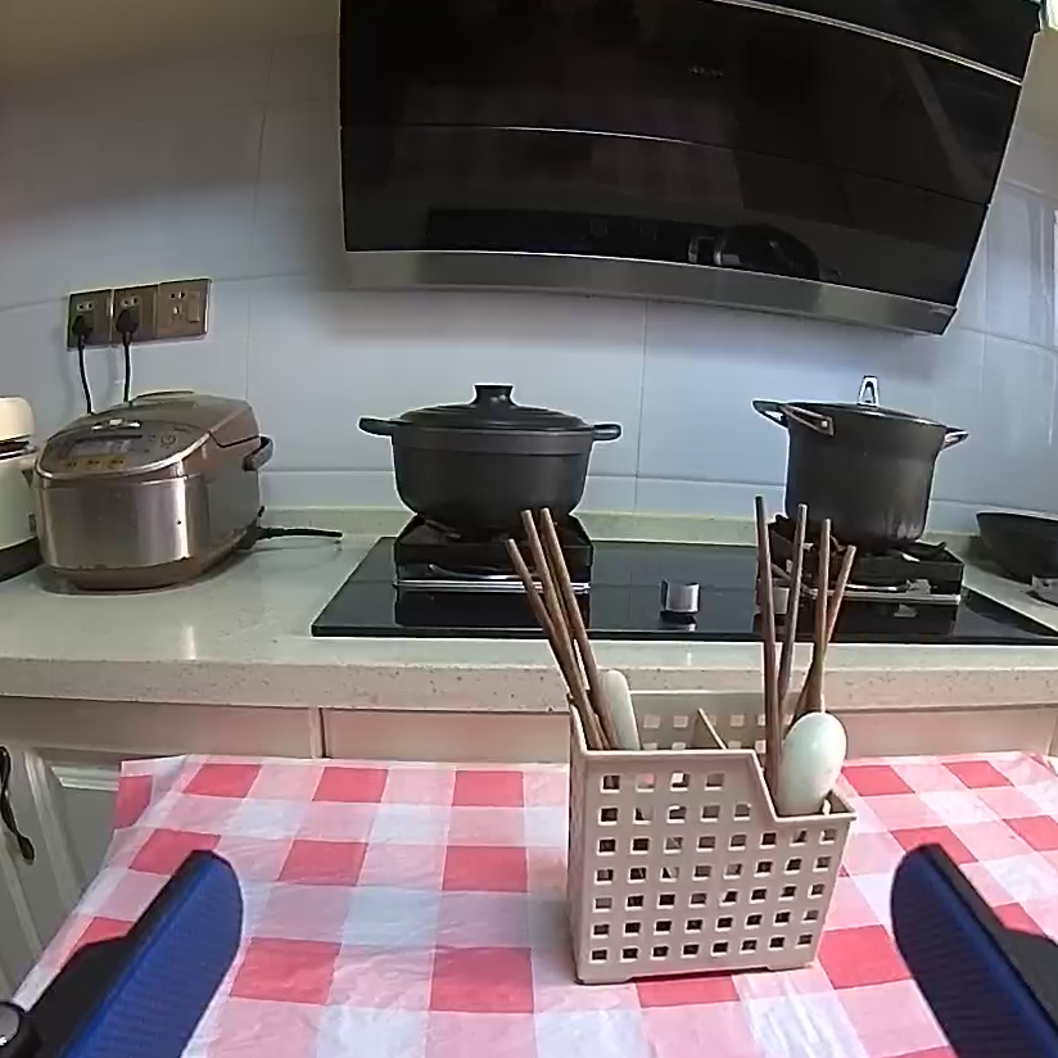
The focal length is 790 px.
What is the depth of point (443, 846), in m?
0.540
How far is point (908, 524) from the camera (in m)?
0.875
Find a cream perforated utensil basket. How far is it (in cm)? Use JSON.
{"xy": [687, 877], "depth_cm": 38.7}
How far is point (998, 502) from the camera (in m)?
1.251
